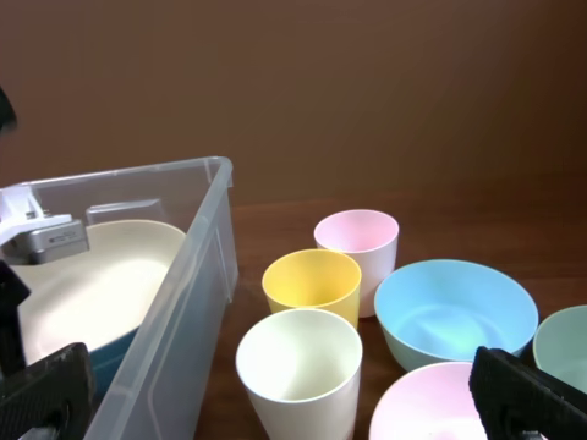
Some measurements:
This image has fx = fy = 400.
If this photo were printed on thin paper and viewed from the printed side, on which side would the blue bowl @ (455, 307) be: left or right? Answer: Right
If this photo were flipped top to bottom, which half would the part of the container @ (171, 193) appear in, right or left? Answer: Left
